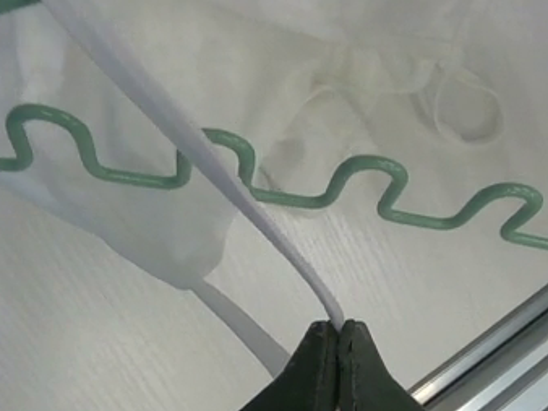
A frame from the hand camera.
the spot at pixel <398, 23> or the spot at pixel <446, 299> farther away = The spot at pixel <446, 299>.
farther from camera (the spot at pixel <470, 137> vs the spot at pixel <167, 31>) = The spot at pixel <470, 137>.
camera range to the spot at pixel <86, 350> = 0.28 m.
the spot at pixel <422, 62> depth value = 0.30 m.
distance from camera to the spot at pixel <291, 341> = 0.31 m.
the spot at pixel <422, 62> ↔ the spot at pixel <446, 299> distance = 0.13 m.
